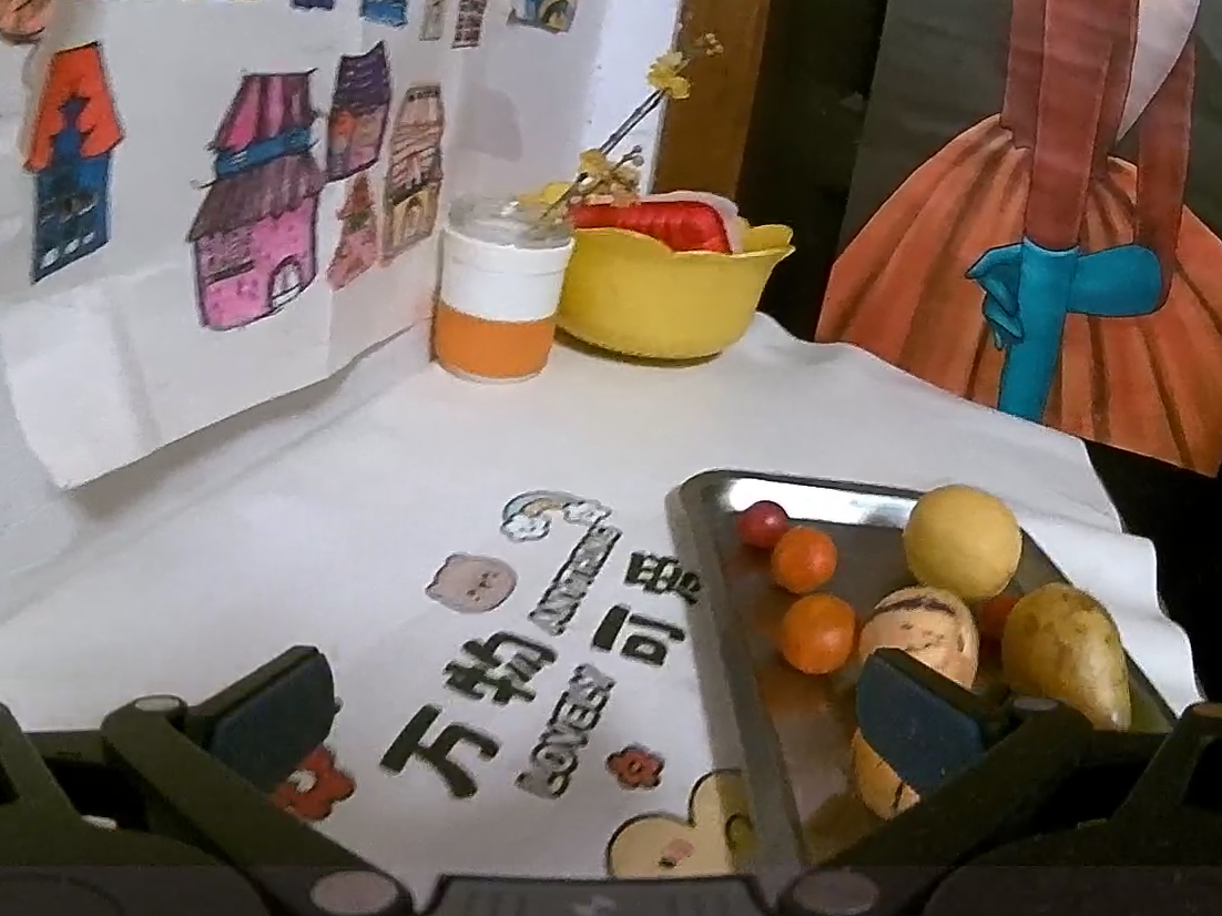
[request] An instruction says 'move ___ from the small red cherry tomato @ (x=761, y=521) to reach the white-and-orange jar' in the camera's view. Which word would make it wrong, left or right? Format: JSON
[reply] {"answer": "right"}
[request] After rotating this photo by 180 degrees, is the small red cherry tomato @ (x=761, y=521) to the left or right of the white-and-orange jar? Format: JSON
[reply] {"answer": "left"}
